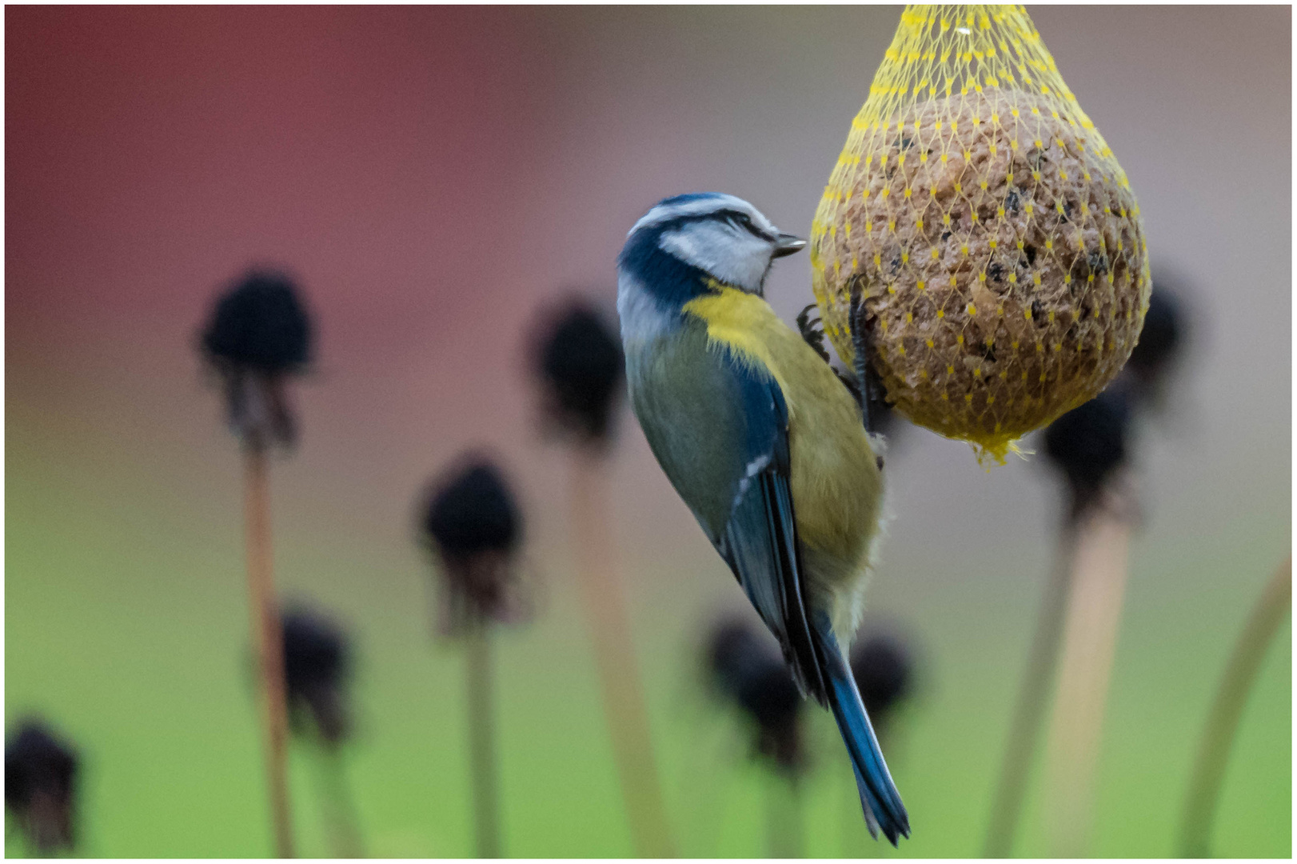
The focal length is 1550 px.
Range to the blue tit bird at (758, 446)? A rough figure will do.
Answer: 26 centimeters
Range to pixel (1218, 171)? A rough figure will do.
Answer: 34 centimeters
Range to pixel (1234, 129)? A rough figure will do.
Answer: 34 centimeters
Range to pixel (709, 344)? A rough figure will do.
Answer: 26 centimeters
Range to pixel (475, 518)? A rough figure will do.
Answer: 33 centimeters
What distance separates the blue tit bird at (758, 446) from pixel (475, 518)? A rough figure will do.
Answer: 9 centimeters
